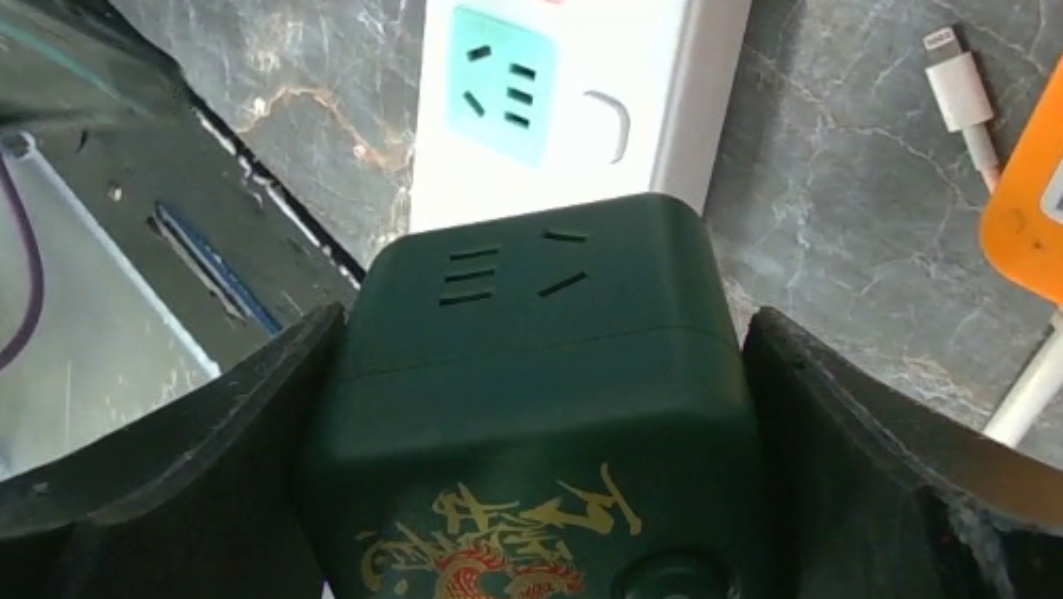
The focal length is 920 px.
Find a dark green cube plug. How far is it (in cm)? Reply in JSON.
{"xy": [529, 478], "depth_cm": 10.5}
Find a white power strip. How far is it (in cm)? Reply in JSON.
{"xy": [629, 52], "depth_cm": 20.2}
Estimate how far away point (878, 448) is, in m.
0.089
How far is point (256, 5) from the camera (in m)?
0.333
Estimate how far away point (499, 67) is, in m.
0.227
